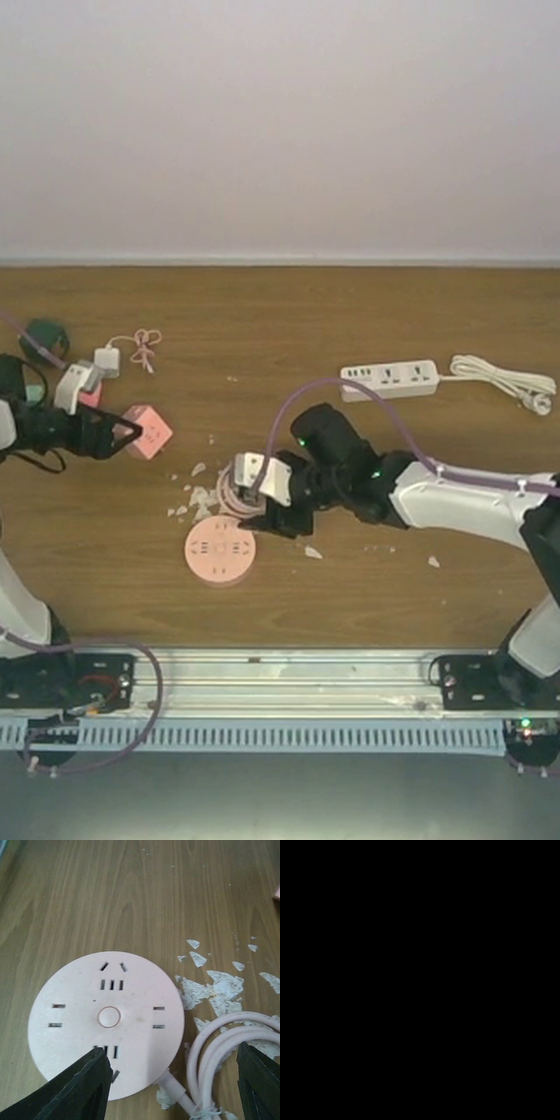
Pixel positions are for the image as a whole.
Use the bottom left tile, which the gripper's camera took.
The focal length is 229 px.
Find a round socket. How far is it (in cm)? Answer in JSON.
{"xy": [108, 1015], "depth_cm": 15.1}
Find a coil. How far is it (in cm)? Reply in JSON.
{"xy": [264, 1034], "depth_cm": 17.4}
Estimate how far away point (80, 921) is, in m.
0.212
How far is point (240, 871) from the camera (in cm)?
26.6
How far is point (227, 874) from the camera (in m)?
0.261
